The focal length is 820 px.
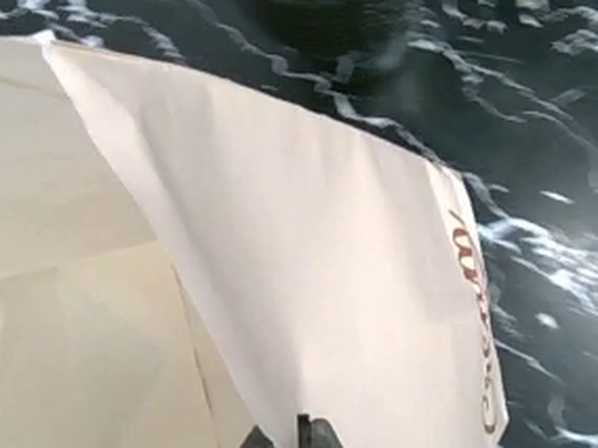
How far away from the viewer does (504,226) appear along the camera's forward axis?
0.399 meters

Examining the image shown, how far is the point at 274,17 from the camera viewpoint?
0.986 feet

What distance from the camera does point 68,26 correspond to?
441 millimetres

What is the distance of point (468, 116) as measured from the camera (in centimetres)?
40.7

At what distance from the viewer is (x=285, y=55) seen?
42.3 cm

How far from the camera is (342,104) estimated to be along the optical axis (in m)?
0.416

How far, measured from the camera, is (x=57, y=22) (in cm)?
44.2

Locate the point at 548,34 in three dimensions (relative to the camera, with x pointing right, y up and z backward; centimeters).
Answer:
(12.0, 9.0, -40.6)

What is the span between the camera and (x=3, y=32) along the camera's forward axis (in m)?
0.446

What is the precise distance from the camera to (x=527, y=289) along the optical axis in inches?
15.49
